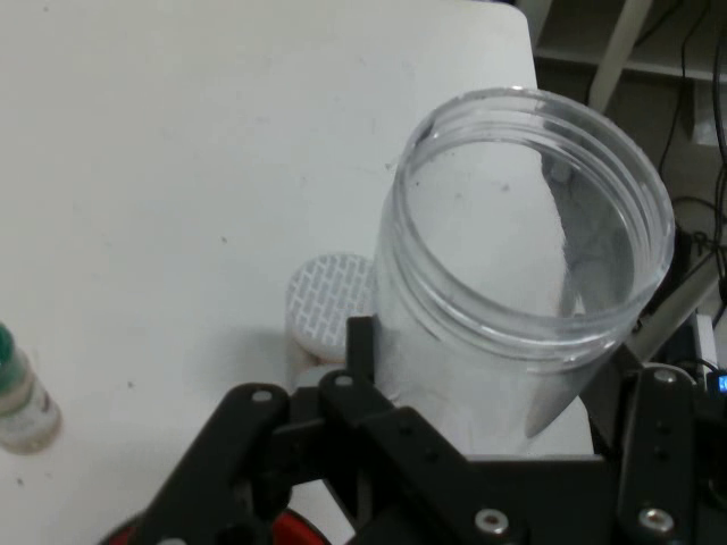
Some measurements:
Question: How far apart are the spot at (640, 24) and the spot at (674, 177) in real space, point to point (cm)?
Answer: About 38.0 centimetres.

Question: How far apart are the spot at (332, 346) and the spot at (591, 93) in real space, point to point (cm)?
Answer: About 106.0 centimetres.

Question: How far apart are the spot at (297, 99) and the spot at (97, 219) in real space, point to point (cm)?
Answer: About 21.8 centimetres.

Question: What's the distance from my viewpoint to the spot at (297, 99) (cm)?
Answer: About 65.2 centimetres.

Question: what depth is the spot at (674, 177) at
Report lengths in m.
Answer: About 1.393 metres.

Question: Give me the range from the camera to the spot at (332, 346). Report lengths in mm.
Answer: About 368 millimetres.

